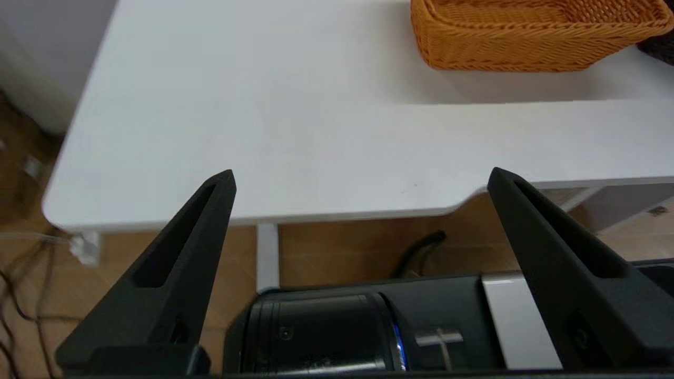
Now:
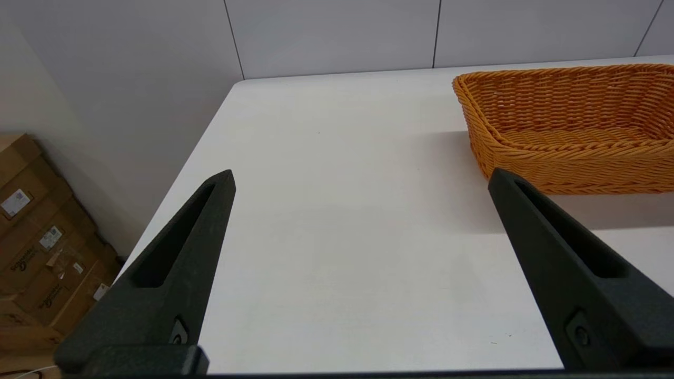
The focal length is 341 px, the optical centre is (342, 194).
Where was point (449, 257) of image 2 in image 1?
[380, 124]
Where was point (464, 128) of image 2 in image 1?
[407, 1]
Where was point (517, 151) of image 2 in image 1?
[447, 27]
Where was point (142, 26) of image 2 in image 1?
out of view
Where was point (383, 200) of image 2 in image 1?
[324, 71]
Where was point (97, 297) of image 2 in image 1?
[30, 172]
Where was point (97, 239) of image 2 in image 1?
[9, 109]
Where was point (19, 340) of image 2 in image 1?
out of view
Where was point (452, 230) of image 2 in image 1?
[384, 101]
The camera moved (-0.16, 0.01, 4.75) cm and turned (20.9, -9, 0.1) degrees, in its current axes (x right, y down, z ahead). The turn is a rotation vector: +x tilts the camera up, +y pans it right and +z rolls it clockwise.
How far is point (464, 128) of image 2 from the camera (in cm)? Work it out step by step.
Match in image 1: (407, 1)
Lens distortion: small
With the camera's turn undone = (407, 1) rotated by (-20.9, 9, -0.1) degrees = (453, 138)
Shift in x = 453 − 464 = -11 px
Pixels from centre = 453 − 342 = 111 px
Depth = (focal length × move right − pixels from centre × move ahead) ÷ shift = (341 × (-0.16) − 111 × 4.75) ÷ (-11) = (-54.56 − 527.25) ÷ (-11) = -581.81 ÷ (-11) = 52.9 cm
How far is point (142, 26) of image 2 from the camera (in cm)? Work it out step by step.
Match in image 1: out of view, so can't triangulate
Depth by eye ≈ 66.2 cm
